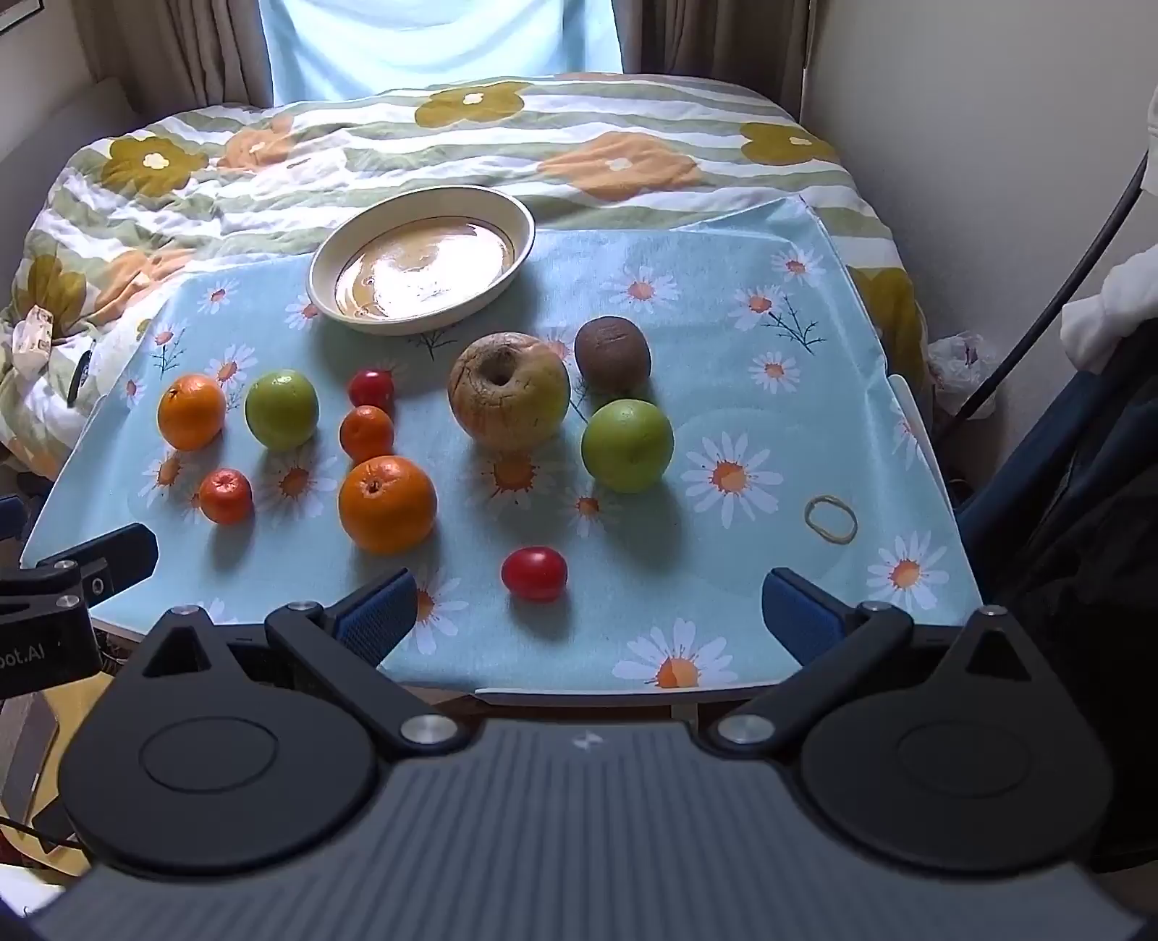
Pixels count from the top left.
If you rescaled a life-size picture of the small red fruit seen at (223, 494) to the real size of the wrinkled brownish apple, would it get bigger?
Yes
If the robot must push one through a tight opening, which is the riskier choice, the small red fruit seen at (223, 494) or the wrinkled brownish apple?
The wrinkled brownish apple
If someone blew on the orange seen at (388, 504) from the side facing away from the middle of the photo, which way would it drift in the image, right or left?
Right
If a tool sweeps the wrinkled brownish apple leftward in the camera image, does the wrinkled brownish apple get closer to the small red fruit seen at (223, 494)?
Yes
